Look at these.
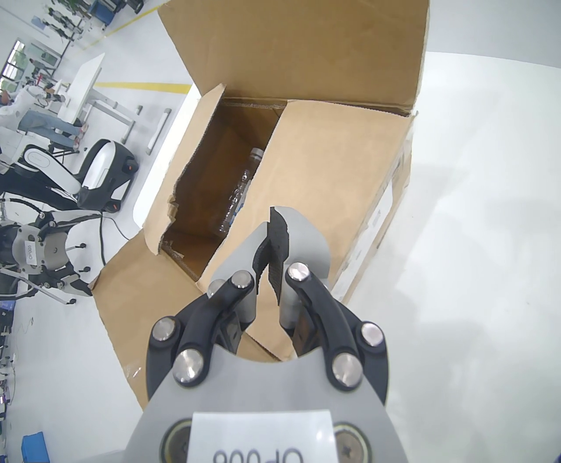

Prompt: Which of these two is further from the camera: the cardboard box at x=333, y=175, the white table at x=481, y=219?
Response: The white table

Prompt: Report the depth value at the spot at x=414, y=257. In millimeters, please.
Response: Approximately 271 mm

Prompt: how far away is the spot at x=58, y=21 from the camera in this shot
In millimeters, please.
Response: Approximately 4042 mm

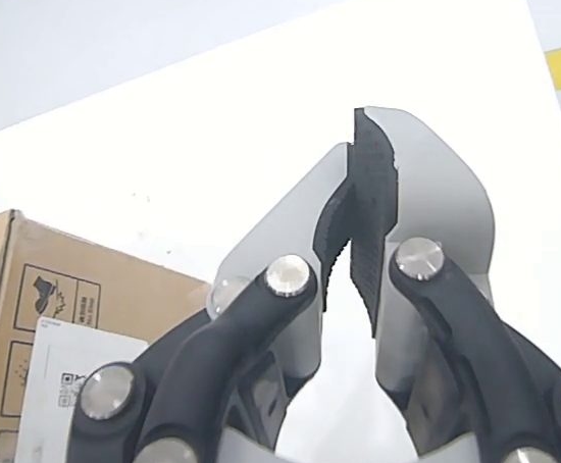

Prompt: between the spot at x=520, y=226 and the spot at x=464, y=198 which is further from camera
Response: The spot at x=520, y=226

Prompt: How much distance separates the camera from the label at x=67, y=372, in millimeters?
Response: Approximately 275 mm

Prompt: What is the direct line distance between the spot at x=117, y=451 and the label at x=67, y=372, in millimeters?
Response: Approximately 222 mm

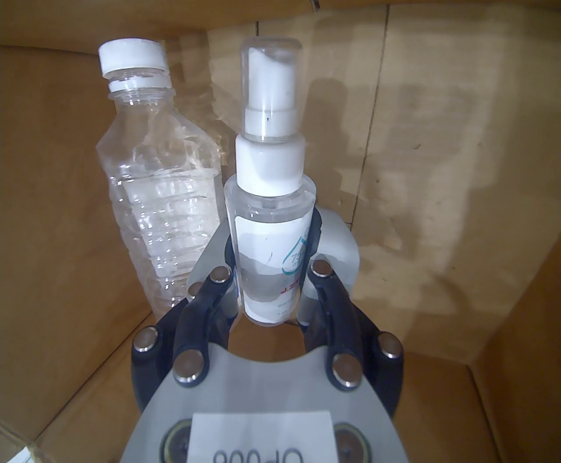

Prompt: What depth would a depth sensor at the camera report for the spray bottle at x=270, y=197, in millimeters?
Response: Approximately 83 mm

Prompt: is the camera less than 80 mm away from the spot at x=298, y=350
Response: No

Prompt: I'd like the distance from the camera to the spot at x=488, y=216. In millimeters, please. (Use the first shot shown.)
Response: Approximately 235 mm

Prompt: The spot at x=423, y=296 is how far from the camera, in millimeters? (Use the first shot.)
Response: Approximately 257 mm

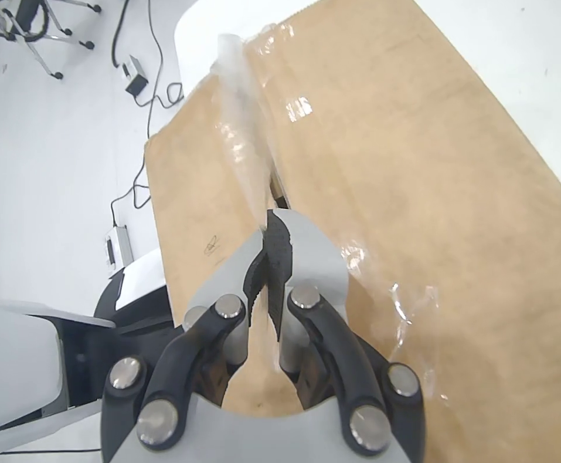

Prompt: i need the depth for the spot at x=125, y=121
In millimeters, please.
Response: Approximately 1620 mm

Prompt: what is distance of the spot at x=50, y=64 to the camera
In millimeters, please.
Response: Approximately 2241 mm

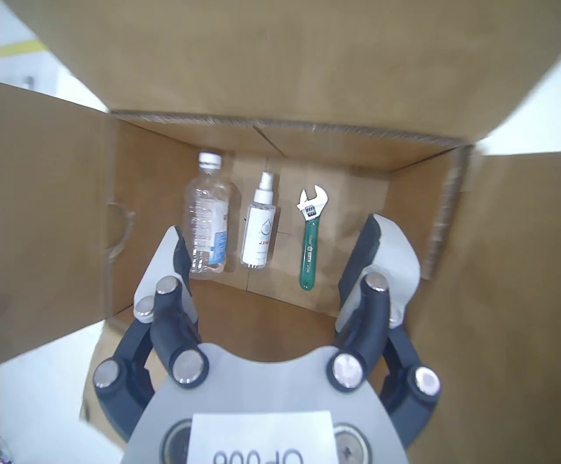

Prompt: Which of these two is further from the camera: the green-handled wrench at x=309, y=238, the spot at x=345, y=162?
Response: The green-handled wrench at x=309, y=238

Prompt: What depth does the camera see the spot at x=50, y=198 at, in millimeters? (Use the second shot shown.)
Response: Approximately 555 mm

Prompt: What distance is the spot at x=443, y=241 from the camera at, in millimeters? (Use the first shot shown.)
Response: Approximately 256 mm

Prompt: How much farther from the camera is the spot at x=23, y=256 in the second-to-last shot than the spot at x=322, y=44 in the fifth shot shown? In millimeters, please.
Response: 1811 mm

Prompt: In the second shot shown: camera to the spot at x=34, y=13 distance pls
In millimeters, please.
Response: Approximately 2253 mm

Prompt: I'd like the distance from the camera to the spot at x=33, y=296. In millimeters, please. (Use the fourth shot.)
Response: Approximately 1772 mm

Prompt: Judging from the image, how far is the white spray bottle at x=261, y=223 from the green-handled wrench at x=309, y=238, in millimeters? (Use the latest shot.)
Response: Approximately 73 mm

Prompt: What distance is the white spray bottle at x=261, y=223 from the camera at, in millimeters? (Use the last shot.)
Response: Approximately 295 mm

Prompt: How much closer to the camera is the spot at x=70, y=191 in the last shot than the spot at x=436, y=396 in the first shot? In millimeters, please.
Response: 45 mm

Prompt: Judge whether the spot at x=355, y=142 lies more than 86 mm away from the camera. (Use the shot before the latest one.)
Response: Yes

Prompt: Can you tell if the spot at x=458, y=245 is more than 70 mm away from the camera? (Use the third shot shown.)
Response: Yes

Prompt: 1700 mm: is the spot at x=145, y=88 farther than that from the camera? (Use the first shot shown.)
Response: Yes

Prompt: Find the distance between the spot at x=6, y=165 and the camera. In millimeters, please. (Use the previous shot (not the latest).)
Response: Approximately 2314 mm

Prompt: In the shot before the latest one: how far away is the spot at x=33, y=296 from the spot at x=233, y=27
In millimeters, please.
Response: Approximately 2218 mm

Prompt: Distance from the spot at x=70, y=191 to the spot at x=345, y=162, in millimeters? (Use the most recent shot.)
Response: Approximately 288 mm

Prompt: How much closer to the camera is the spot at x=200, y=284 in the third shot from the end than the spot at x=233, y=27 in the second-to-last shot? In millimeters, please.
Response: 385 mm

